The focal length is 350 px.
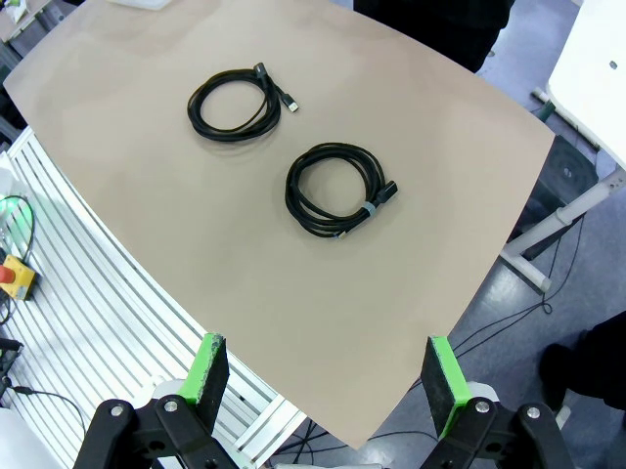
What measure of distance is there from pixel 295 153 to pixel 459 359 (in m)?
1.115

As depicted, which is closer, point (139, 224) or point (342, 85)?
point (139, 224)

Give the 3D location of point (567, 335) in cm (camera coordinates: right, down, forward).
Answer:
(111.0, 40.4, 123.8)

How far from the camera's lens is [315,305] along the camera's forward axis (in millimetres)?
440

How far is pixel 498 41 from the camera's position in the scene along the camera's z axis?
171.7 centimetres

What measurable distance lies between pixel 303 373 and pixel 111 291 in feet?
1.405

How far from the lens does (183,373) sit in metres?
0.558

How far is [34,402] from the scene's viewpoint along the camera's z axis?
21.14 inches

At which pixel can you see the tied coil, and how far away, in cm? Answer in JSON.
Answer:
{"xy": [335, 191], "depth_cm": 48.2}

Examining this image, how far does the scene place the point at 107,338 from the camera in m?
0.578

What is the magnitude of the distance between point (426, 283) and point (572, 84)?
56.0cm

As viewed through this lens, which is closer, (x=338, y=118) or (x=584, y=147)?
(x=338, y=118)

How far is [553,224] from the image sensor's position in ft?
3.103

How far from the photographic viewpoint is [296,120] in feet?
1.696

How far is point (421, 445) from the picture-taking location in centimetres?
116.8

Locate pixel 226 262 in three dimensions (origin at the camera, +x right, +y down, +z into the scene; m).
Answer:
(-0.118, 0.024, 0.459)

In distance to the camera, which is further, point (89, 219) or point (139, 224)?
point (89, 219)

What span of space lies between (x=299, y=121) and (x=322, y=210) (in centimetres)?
15.9
